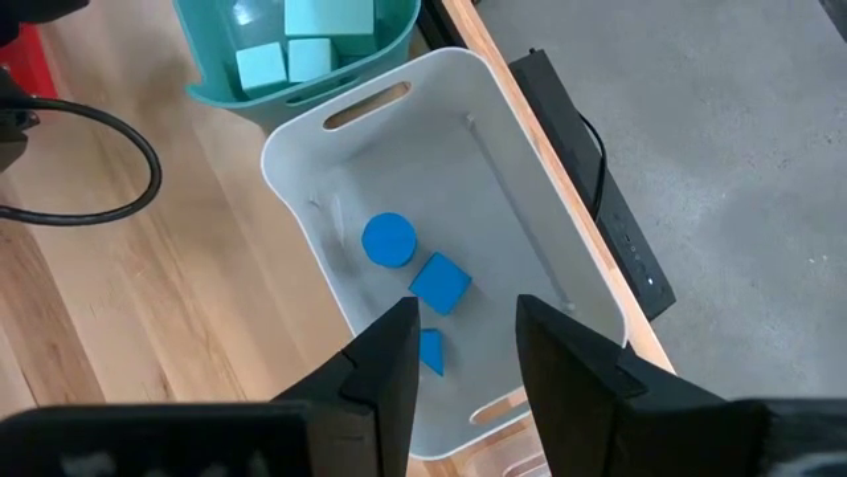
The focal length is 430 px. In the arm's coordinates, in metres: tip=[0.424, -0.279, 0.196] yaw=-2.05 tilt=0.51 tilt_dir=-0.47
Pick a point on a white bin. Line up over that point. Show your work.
White bin: pixel (298, 146)
Going straight down, the gripper lands at: (450, 307)
Gap right in the image ≈ -0.092 m
Gap up in the image ≈ 0.094 m
Image right, in the arm's axes = (cos(yaw), sin(yaw)) = (cos(-2.05), sin(-2.05)) = (-0.461, -0.887)
Image up, in the arm's axes = (-sin(yaw), cos(yaw)) = (0.887, -0.461)
Move = gap right · image right + gap up · image up = -0.092 · (-0.461, -0.887) + 0.094 · (0.887, -0.461) = (0.126, 0.038) m
New position = tip + move = (0.424, -0.279) + (0.126, 0.038) = (0.550, -0.241) m
Distance to move = √(0.126² + 0.038²) = 0.132 m
Lined up already (within 0.02 m)? 0.132 ≥ 0.02, so no
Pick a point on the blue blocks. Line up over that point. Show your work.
Blue blocks: pixel (426, 273)
Going straight down, the gripper lands at: (450, 307)
Gap right in the image ≈ -0.015 m
Gap up in the image ≈ 0.020 m
Image right, in the arm's axes = (cos(yaw), sin(yaw)) = (cos(-2.05), sin(-2.05)) = (-0.461, -0.887)
Image up, in the arm's axes = (-sin(yaw), cos(yaw)) = (0.887, -0.461)
Move = gap right · image right + gap up · image up = -0.015 · (-0.461, -0.887) + 0.020 · (0.887, -0.461) = (0.025, 0.004) m
New position = tip + move = (0.424, -0.279) + (0.025, 0.004) = (0.449, -0.275) m
Distance to move = √(0.025² + 0.004²) = 0.025 m
Lined up already (within 0.02 m)? 0.025 ≥ 0.02, so no
